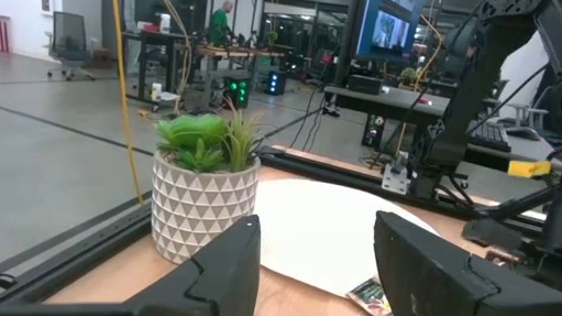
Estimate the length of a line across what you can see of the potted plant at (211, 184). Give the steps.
Real size: about 11.9 cm
Endpoints: (153, 184), (256, 184)
Size in the image = 256 - 153 = 103 px
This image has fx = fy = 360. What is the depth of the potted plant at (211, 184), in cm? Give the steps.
Depth = focal length * real size / size in the image = 360 * 11.9 / 103 = 41.6 cm
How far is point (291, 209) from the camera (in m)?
0.626
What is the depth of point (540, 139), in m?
1.469
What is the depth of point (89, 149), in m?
2.974
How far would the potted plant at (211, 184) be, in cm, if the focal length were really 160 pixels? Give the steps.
Depth = focal length * real size / size in the image = 160 * 11.9 / 103 = 18.5 cm
